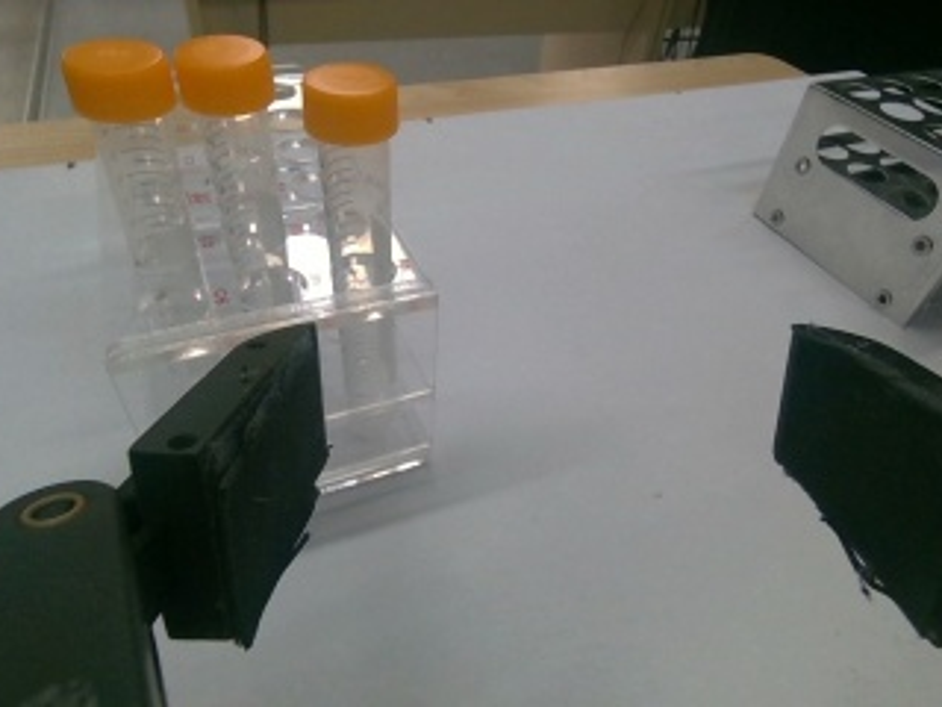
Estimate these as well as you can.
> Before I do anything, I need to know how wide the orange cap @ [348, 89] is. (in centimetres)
1.9
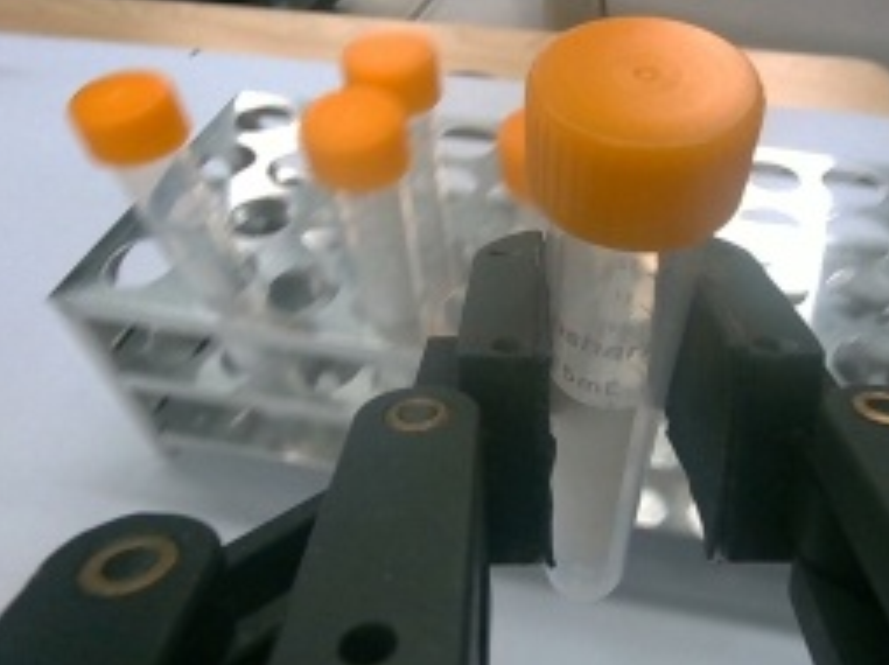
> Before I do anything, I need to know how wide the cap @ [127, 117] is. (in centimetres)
2.0
